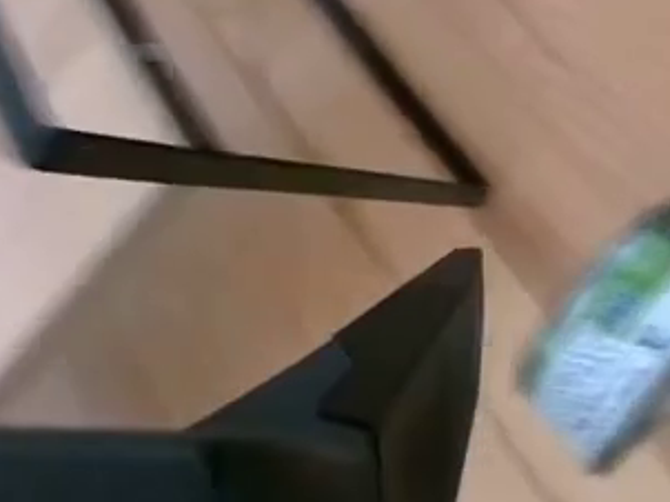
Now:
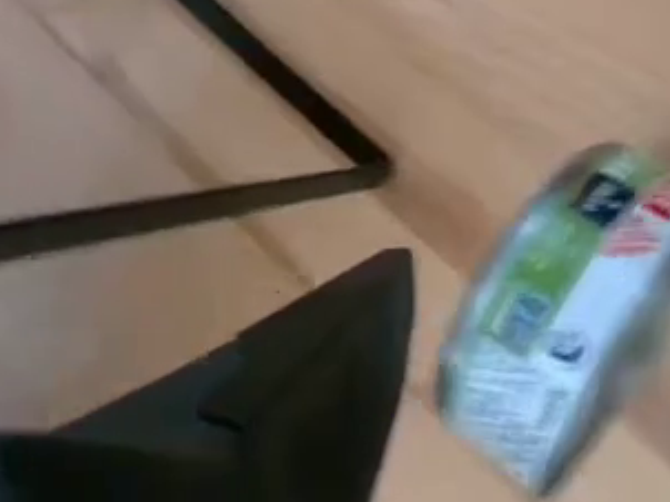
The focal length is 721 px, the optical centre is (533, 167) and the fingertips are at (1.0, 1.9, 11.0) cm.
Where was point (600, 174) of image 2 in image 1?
out of view
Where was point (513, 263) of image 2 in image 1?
[613, 270]
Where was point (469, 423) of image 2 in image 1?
[551, 395]
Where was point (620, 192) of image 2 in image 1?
out of view
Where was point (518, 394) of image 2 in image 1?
[604, 367]
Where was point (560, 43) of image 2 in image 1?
[652, 114]
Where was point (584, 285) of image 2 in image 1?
out of view
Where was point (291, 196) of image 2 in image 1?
[399, 195]
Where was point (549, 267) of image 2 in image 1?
[642, 277]
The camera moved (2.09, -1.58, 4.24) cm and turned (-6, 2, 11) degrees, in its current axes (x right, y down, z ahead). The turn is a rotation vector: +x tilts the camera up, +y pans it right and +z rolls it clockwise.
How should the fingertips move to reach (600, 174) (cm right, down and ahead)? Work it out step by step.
Same point in image 1: out of view, so can't triangulate
Depth by eye ~ 16.6 cm
Right of the camera = (x - centre x) * depth / focal length = (600 - 533) * 16.6 / 721 = 1.5 cm
Down from the camera = (y - centre y) * depth / focal length = (174 - 167) * 16.6 / 721 = 0.2 cm
Offset = (right, down, depth) - fingertips = (1.5, 0.2, 16.6) - (1.0, 1.9, 11.0) = (0.5, -1.7, 5.6) cm
Would the fingertips close on that exact spot? no
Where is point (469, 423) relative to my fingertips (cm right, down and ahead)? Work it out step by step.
Same point in image 1: (551, 395)
Lens distortion: small
With the camera's turn undone = (551, 395) rotated by (6, -2, -11) degrees = (561, 310)
Disparity in y = 310 - 423 = -113 px
Pixels from centre = 310 - 167 = 143 px
Depth = (focal length * move down - pixels from centre * move ahead) / disparity = (721 * (-1.58) - 143 * 4.24) / (-113) = (-1139.18 - 606.32) / (-113) = -1745.5 / (-113) = 15.4 cm
Right of the camera = (x - centre x) * depth / focal length = (469 - 533) * 15.4 / 721 = -1.4 cm
Down from the camera = (y - centre y) * depth / focal length = (423 - 167) * 15.4 / 721 = 5.5 cm
Offset = (right, down, depth) - fingertips = (-1.4, 5.5, 15.4) - (1.0, 1.9, 11.0) = (-2.4, 3.6, 4.4) cm
Would the fingertips close on that exact spot? no
